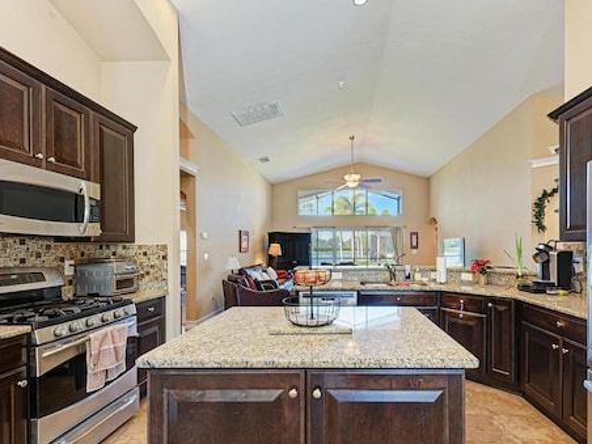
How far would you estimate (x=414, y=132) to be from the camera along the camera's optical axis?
7.62 metres

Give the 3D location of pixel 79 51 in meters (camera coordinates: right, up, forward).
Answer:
(-1.83, 1.45, 3.50)

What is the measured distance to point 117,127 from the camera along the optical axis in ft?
11.2

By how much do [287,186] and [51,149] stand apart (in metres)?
8.91

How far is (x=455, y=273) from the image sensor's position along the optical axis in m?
4.06

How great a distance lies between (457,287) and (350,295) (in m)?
1.11

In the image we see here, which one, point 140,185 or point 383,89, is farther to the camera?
point 383,89

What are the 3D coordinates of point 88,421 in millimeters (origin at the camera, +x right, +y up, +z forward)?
(-1264, -1233, 2363)

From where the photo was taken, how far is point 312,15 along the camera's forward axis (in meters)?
3.75

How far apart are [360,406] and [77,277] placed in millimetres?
2816

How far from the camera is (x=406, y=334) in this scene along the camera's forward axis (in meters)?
1.51

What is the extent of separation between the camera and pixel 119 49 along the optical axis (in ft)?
11.6

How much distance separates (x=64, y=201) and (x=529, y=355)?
12.0 feet

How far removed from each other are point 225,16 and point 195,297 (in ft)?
13.1

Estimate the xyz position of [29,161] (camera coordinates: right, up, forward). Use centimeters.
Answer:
(-164, 37, 253)

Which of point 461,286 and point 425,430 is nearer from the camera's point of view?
point 425,430

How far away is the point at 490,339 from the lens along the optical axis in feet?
10.3

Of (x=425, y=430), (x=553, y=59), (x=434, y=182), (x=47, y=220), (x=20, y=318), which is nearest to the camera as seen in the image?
(x=425, y=430)

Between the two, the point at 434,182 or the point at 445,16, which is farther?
the point at 434,182

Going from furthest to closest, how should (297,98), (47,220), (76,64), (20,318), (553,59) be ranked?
(297,98) > (553,59) > (76,64) > (47,220) > (20,318)

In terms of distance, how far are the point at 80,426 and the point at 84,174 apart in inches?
69.0

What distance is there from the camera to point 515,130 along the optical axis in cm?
563

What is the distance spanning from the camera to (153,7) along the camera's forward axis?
10.6 ft
